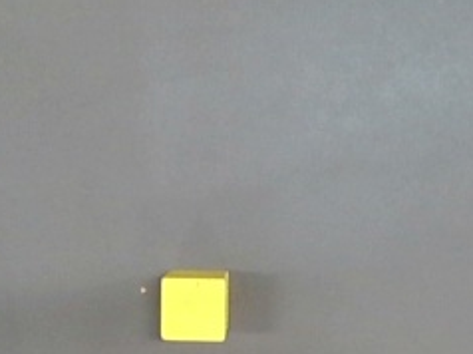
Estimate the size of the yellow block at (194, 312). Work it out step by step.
Actual span ≈ 5.4 cm
Opposite edges: (194, 271), (194, 341)
Span in pixels = 341 - 271 = 70 px
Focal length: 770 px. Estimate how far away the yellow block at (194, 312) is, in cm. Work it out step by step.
Depth = focal length * actual span / span in pixels = 770 * 5.4 / 70 = 59.4 cm
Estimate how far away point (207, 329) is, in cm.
59.3
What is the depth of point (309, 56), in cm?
61.9
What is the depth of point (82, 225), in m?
0.635
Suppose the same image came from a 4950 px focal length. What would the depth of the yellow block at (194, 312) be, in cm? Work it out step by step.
Depth = focal length * actual span / span in pixels = 4950 * 5.4 / 70 = 381.9 cm
